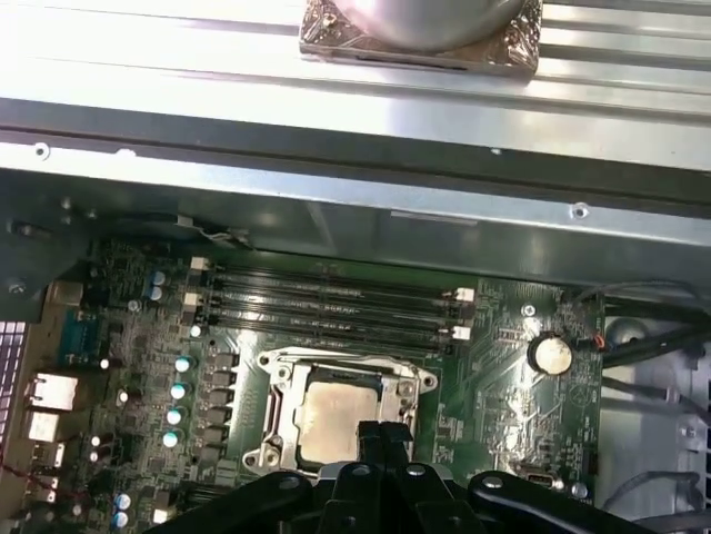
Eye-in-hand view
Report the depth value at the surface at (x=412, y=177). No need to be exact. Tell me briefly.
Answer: Measured from the camera, the surface at (x=412, y=177) is 11 centimetres away.
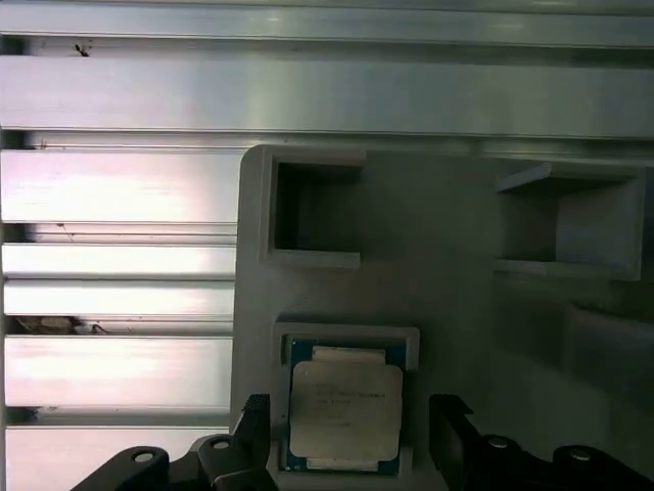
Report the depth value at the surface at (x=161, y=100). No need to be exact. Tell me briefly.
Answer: Measured from the camera, the surface at (x=161, y=100) is 17 centimetres away.
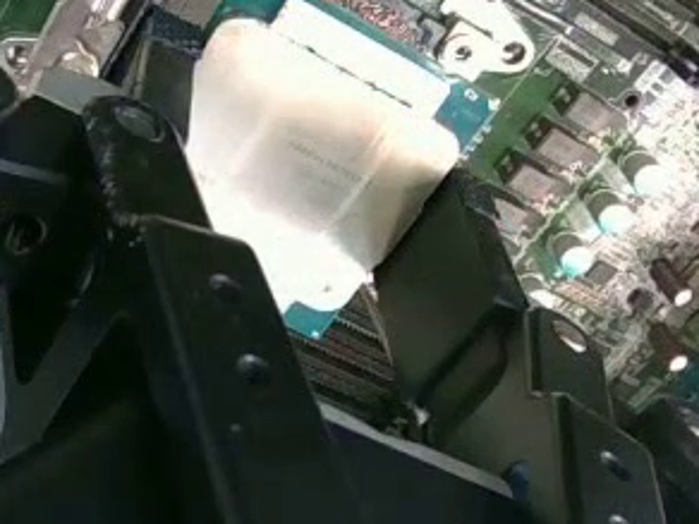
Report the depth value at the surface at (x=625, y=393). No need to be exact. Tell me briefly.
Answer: Measured from the camera, the surface at (x=625, y=393) is 28 centimetres away.
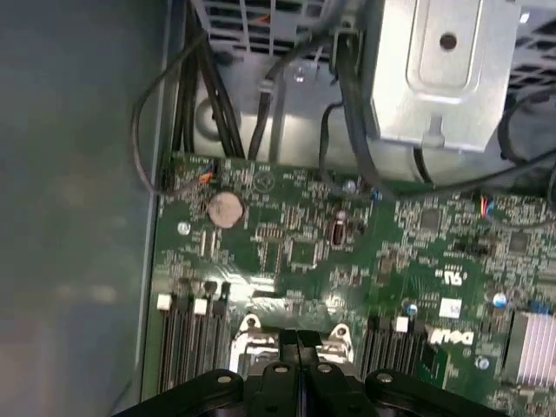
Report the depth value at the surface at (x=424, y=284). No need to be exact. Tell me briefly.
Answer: Measured from the camera, the surface at (x=424, y=284) is 22 centimetres away.
